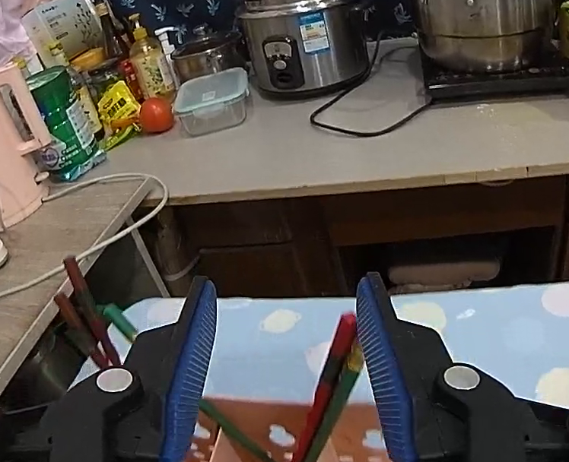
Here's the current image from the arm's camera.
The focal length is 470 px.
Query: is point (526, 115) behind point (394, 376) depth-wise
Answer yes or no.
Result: yes
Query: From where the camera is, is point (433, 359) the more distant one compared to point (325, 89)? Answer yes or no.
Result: no
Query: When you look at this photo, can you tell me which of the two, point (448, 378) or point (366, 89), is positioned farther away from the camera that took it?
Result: point (366, 89)
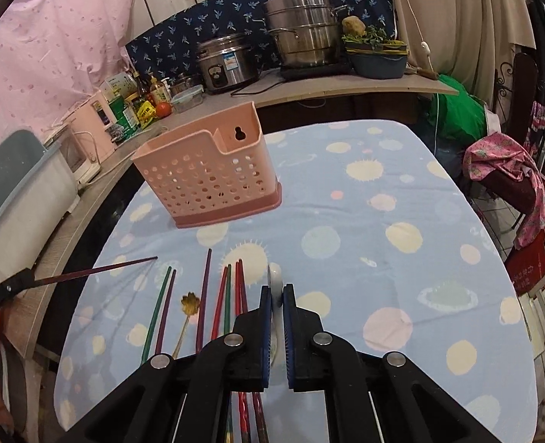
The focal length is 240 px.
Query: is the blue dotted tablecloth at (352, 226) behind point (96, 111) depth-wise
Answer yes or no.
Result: no
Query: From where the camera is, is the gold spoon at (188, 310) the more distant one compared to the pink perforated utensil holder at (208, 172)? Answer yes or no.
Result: no
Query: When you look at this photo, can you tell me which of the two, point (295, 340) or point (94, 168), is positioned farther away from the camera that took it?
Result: point (94, 168)
